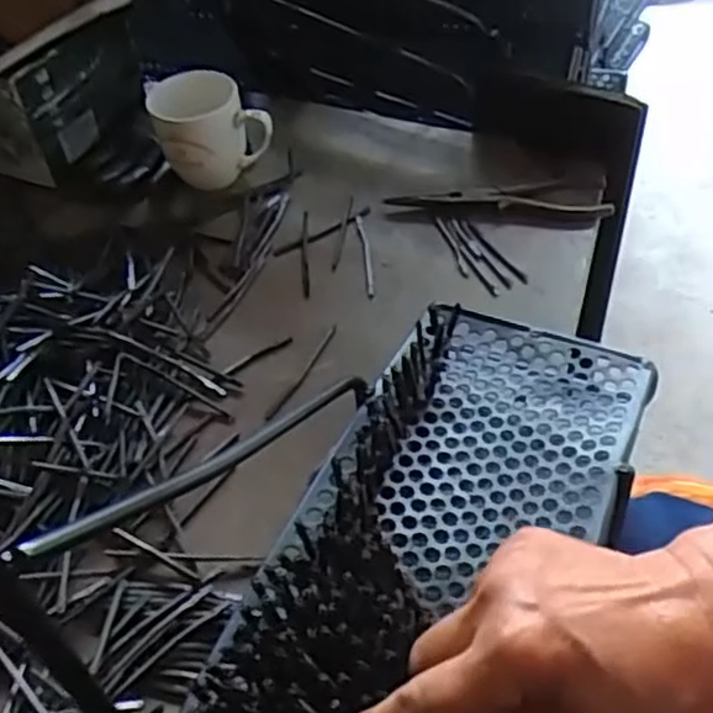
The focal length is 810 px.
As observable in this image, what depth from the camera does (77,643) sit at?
1.528 ft

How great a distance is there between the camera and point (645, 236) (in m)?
1.558

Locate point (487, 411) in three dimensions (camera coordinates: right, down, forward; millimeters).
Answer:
(77, 32, 472)

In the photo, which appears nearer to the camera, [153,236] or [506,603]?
[506,603]

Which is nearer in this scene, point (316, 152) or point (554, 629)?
point (554, 629)

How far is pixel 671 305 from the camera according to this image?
55.48 inches

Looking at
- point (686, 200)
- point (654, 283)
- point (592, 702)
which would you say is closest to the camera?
point (592, 702)

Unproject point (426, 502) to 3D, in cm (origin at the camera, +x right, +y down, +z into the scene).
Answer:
(3.7, 7.7, 42.6)

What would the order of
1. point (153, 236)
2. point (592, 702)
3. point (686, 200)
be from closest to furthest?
point (592, 702), point (153, 236), point (686, 200)

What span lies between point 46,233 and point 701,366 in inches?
39.98

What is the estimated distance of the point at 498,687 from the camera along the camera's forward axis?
0.269 meters

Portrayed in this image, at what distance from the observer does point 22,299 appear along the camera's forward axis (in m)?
0.635

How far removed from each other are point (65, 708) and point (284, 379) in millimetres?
261

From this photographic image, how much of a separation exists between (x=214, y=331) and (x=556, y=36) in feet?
1.510

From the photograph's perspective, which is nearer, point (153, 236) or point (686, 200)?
point (153, 236)

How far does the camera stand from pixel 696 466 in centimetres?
118.6

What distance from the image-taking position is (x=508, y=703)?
269 mm

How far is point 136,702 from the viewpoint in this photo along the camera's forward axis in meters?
0.431

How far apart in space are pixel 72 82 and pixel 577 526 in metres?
0.630

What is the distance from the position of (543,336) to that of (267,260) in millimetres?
280

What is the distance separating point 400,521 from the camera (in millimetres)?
418

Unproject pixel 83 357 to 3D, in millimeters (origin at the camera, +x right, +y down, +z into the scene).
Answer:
(-205, 0, 611)

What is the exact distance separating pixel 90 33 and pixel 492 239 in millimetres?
432
